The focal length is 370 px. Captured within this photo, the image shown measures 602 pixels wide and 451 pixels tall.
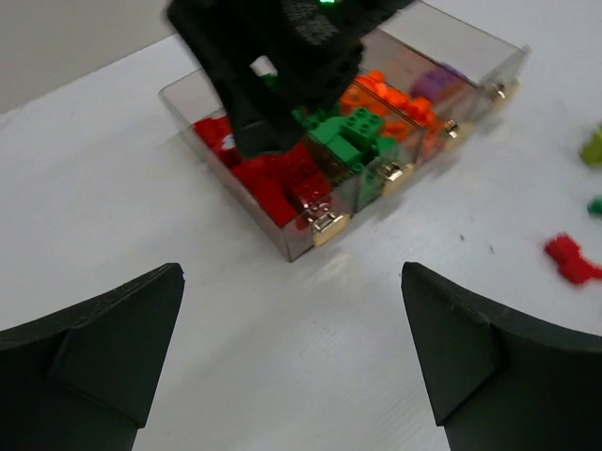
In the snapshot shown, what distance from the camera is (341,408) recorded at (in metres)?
0.276

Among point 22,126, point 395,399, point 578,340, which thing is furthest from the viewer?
point 22,126

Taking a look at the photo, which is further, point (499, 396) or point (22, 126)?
point (22, 126)

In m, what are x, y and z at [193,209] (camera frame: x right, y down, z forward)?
(-0.113, -0.021, 0.378)

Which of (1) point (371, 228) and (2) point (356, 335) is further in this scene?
(1) point (371, 228)

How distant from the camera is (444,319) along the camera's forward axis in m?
0.105

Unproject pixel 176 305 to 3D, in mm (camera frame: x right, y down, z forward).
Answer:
(-51, 30, 146)

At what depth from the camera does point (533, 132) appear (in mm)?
398

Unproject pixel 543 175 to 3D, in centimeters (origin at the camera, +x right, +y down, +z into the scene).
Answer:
(24.3, -5.6, 36.9)

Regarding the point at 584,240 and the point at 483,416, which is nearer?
the point at 483,416

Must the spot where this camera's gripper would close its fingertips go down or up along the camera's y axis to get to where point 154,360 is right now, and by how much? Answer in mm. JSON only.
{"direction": "down", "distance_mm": 28}

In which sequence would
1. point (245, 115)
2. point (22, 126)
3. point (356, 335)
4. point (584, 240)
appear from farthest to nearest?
point (22, 126) > point (584, 240) > point (356, 335) > point (245, 115)

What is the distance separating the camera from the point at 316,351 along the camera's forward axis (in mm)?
298

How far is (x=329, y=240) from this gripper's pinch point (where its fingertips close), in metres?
0.202

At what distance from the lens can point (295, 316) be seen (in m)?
0.315

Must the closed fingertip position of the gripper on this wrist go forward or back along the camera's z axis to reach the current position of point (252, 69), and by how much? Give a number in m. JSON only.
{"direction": "forward", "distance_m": 0.056}

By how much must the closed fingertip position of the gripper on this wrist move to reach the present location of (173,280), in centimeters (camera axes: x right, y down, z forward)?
(-4.5, 0.3, -0.7)

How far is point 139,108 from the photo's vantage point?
461 millimetres

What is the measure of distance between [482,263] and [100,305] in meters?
0.312

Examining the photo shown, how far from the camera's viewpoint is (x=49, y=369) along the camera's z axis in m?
0.074

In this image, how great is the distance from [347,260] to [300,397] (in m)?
0.123

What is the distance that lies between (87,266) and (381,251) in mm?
281

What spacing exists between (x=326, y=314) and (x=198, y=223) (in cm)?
15.8

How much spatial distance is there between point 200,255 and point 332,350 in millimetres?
151

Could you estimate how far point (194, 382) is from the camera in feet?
0.960

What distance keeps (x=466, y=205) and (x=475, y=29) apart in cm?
20.3

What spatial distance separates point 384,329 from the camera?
0.303 meters
